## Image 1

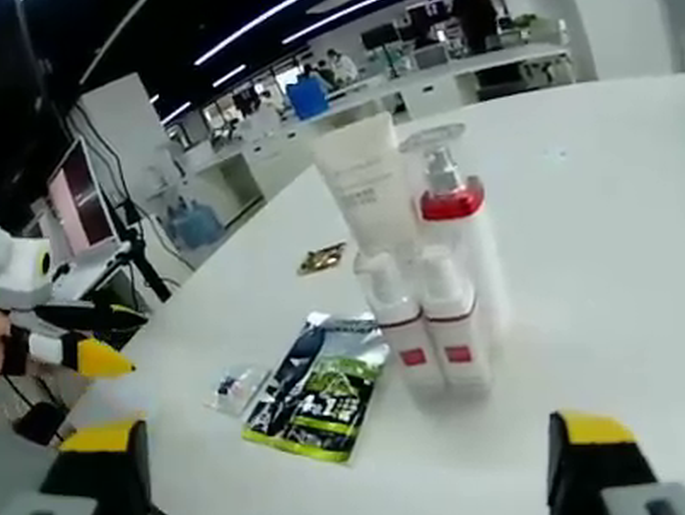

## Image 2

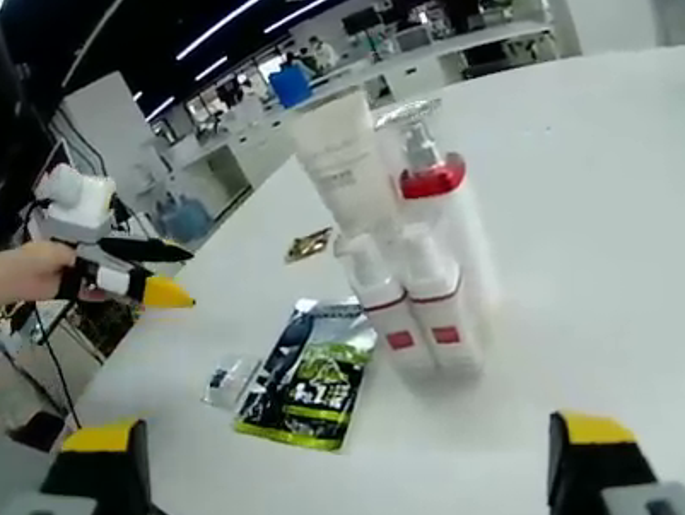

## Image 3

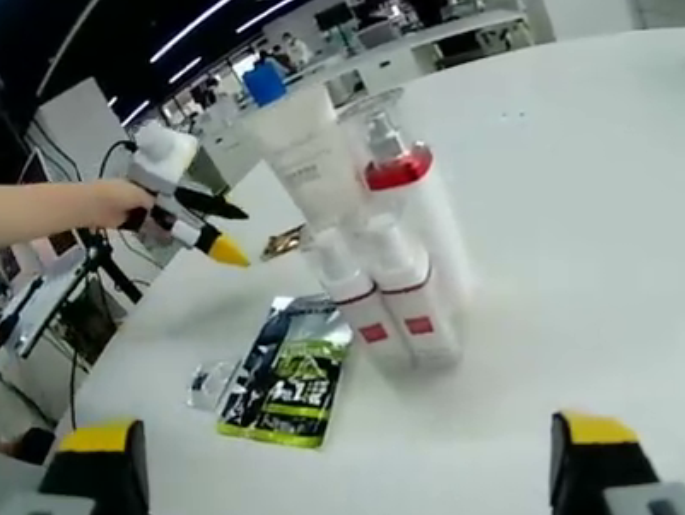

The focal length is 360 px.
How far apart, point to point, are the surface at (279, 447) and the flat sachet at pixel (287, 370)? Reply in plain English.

7.1 cm

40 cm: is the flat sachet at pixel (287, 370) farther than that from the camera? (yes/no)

No.

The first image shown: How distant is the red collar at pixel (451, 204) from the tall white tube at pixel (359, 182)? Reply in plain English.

About 5.9 cm.

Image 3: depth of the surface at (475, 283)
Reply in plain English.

27.3 cm from the camera.

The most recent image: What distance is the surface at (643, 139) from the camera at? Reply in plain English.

Estimated at 29.3 cm.

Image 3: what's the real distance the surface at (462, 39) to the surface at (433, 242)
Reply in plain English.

309.3 cm

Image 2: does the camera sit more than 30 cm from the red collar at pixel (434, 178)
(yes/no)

No.

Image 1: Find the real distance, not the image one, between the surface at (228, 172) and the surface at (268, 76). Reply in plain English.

I'd say 208.3 cm.

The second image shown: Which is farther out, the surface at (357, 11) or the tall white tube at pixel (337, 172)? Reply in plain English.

That would be the surface at (357, 11).

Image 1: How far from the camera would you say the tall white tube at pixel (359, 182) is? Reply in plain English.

Its depth is about 22.2 cm.

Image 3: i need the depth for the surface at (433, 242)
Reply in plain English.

The surface at (433, 242) sits about 21.1 cm away.

